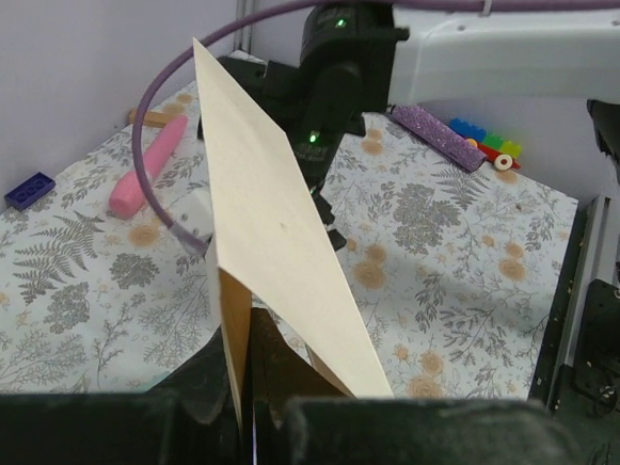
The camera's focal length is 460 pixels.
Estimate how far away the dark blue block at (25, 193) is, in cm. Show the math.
True span ~ 6.7 cm
Edges: (11, 205), (48, 177)
Apparent span = sqrt((48 - 11)**2 + (205 - 177)**2) = 46 px
Depth = focal length * true span / apparent span = 460 * 6.7 / 46 = 67.0 cm
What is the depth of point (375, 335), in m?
0.575
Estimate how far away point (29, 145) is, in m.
0.625
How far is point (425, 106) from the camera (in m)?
0.854
